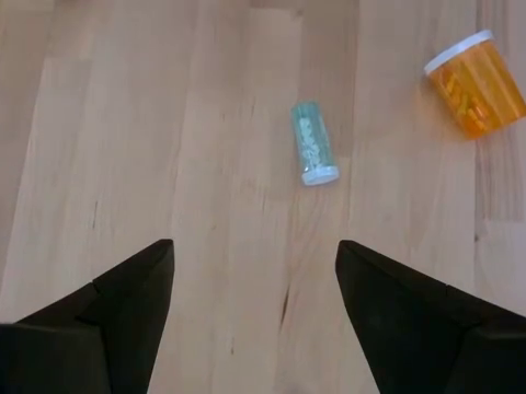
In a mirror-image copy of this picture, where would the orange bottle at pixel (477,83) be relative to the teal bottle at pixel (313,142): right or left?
Left.
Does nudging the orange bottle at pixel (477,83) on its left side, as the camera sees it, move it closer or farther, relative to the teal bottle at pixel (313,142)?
Farther.
